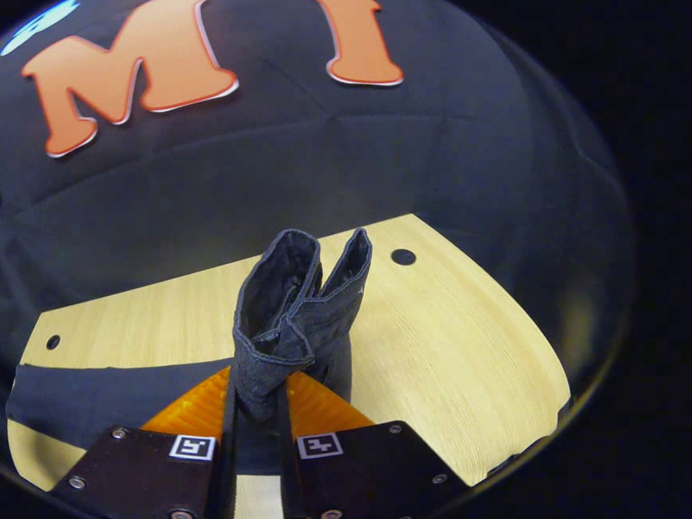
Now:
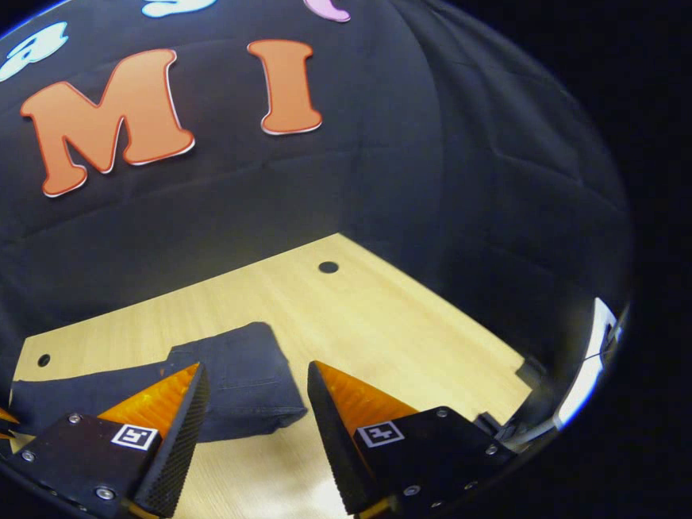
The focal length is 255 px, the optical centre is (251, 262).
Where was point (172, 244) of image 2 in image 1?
[208, 213]
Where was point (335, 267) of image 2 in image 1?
[411, 257]
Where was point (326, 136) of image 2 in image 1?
[407, 96]
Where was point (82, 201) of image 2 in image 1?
[95, 160]
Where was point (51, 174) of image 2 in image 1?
[54, 132]
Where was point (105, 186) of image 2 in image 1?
[121, 141]
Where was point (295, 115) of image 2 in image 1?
[370, 65]
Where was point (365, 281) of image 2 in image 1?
[441, 281]
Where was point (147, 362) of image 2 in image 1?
[163, 355]
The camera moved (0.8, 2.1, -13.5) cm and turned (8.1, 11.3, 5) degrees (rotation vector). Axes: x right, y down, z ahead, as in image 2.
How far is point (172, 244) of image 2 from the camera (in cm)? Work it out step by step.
Same point in image 1: (208, 213)
Lens distortion: too large to triangulate
Depth ≈ 60.2 cm
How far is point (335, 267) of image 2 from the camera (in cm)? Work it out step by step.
Same point in image 1: (411, 257)
Lens distortion: too large to triangulate
Depth ≈ 67.0 cm
